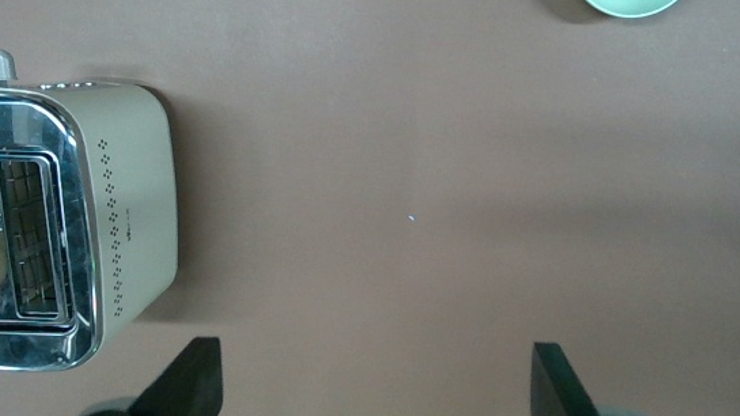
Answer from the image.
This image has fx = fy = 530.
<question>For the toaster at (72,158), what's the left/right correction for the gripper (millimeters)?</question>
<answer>265 millimeters left</answer>
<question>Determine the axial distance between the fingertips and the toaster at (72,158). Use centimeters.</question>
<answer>26.6 centimeters</answer>
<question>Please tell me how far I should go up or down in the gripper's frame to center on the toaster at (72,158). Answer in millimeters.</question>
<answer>50 millimeters up</answer>
